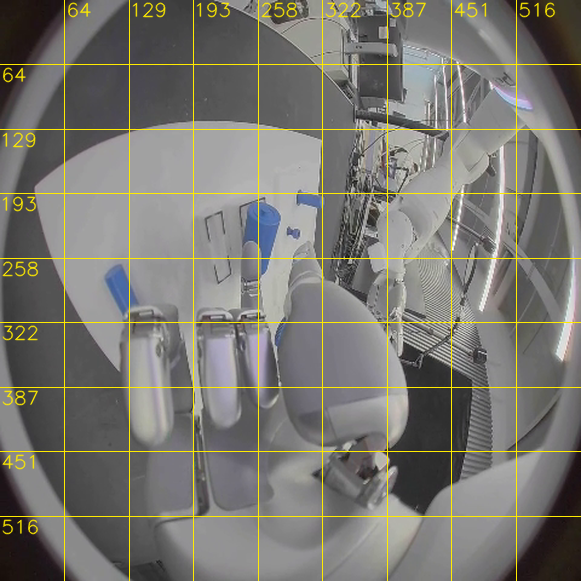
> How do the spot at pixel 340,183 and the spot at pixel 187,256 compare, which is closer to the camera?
spot at pixel 187,256
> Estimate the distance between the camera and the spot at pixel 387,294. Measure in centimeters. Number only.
32.8
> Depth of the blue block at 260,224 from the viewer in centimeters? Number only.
15.4
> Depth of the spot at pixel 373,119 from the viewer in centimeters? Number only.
39.4
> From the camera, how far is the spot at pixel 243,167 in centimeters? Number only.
15.1
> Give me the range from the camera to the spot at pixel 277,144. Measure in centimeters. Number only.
18.2
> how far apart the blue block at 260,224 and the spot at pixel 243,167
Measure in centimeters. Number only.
5.6
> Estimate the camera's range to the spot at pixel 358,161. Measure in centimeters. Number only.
52.8
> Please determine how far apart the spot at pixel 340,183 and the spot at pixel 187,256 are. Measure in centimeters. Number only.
49.8
